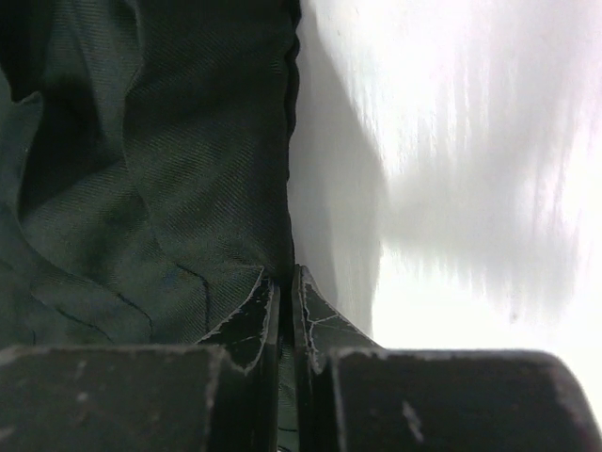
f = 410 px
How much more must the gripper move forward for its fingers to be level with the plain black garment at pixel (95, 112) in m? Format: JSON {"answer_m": 0.067}
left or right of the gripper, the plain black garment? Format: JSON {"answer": "left"}
